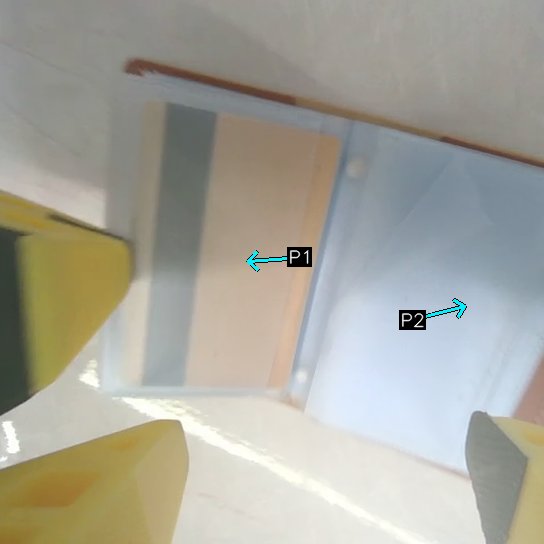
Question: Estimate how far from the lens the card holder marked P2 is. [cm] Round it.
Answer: approx. 13 centimeters

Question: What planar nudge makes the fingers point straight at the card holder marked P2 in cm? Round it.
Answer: 4 centimeters to the right, 1 centimeter up

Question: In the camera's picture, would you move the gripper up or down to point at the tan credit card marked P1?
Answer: up

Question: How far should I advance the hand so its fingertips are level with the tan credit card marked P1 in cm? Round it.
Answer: approx. 6 centimeters

